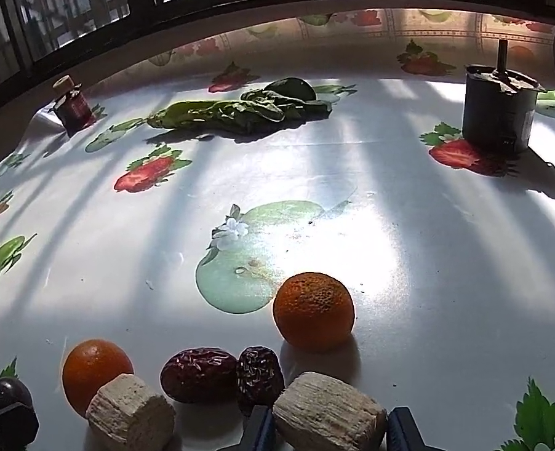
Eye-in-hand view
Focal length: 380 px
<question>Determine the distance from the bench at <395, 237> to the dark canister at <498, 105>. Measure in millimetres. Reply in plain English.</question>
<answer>About 146 millimetres apart.</answer>
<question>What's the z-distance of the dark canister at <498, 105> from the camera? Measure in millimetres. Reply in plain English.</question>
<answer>The depth is 237 millimetres.</answer>
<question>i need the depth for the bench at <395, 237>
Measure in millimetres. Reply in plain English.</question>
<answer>About 193 millimetres.</answer>
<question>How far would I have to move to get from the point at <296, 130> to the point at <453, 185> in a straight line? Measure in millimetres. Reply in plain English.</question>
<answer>About 152 millimetres.</answer>
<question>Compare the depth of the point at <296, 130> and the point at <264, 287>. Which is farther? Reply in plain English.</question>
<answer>The point at <296, 130> is the more distant one.</answer>
